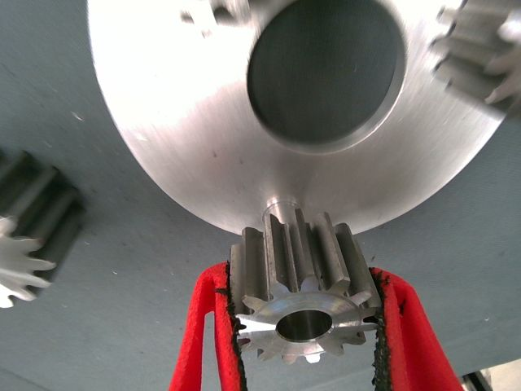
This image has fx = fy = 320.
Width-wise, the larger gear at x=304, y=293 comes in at 1.4 inches.
